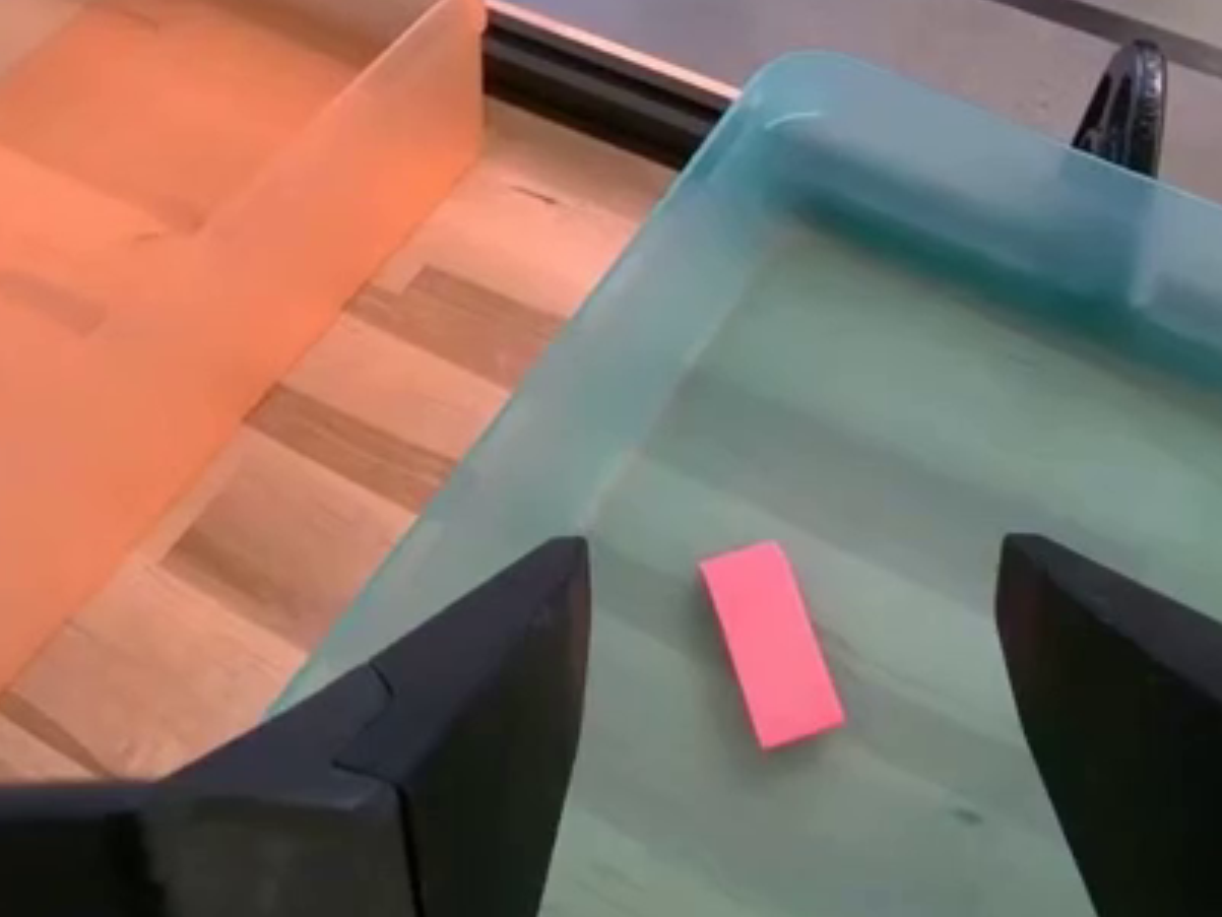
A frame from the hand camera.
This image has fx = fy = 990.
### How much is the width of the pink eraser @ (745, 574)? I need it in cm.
2.0 cm

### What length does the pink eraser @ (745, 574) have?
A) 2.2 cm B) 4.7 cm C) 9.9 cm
B)

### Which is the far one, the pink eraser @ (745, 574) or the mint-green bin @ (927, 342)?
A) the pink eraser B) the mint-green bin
B)

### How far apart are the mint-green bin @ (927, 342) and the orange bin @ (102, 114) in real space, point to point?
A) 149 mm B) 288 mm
B)

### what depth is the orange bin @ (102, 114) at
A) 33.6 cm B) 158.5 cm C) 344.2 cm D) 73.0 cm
A)

